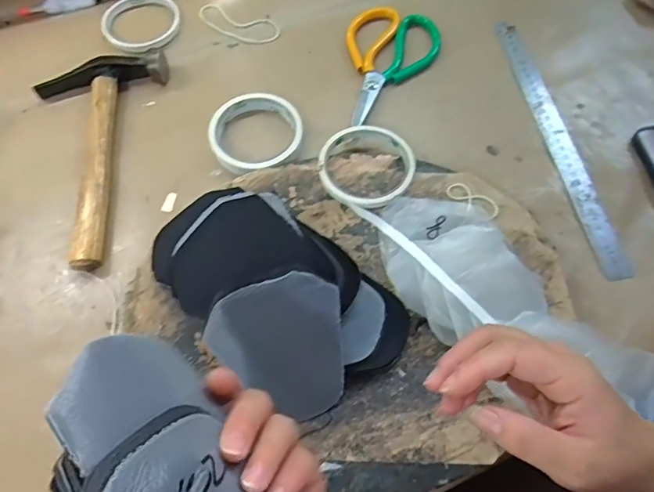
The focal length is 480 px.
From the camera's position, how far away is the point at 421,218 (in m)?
0.40

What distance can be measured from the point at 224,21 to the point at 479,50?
0.28m

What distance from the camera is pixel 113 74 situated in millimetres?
482

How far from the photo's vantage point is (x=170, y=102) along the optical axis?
0.49 metres

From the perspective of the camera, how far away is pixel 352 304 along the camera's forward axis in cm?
36.8

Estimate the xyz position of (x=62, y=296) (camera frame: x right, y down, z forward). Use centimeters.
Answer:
(-22.9, 4.4, 41.1)

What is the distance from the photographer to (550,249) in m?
0.40

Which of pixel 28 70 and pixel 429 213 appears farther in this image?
pixel 28 70

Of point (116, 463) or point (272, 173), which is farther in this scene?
point (272, 173)

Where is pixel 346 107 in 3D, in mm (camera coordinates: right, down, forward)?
(20, -138, 477)

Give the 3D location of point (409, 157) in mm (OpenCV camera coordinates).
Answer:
(76, -82, 439)

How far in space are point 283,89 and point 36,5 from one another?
0.32 metres

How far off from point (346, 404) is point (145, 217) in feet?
0.81

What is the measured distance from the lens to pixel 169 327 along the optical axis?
14.95 inches

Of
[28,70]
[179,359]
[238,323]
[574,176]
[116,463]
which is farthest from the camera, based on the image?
[28,70]

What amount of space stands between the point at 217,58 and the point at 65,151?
181 mm

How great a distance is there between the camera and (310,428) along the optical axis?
350 mm

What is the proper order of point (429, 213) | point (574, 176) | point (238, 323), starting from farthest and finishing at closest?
point (574, 176), point (429, 213), point (238, 323)

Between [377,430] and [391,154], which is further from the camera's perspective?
[391,154]

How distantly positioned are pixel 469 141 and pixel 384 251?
0.524 feet

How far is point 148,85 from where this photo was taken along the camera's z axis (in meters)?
0.50

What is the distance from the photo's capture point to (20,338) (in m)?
0.40

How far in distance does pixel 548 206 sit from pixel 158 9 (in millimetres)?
454
